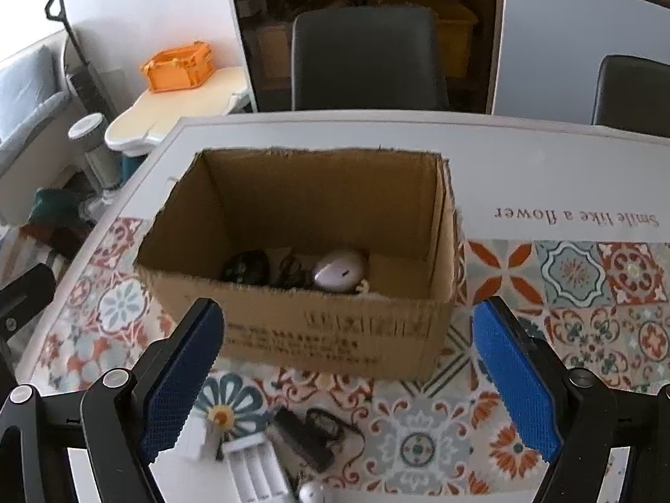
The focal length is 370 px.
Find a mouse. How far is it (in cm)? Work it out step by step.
Location: (339, 268)
Edge pixels: (313, 271), (365, 271)
Apparent span = 365 - 313 = 52 px
Real span: about 5.4 cm
Distance from the camera = focal length * real span / apparent span = 370 * 5.4 / 52 = 38.4 cm
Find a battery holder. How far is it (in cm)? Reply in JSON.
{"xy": [256, 476], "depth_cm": 24.9}
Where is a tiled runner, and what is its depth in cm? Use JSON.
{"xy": [613, 306], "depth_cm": 33.8}
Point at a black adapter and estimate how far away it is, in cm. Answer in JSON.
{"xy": [303, 441], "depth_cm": 25.8}
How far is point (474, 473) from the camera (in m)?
0.244
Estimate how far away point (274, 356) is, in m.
0.313
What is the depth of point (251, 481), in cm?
24.5
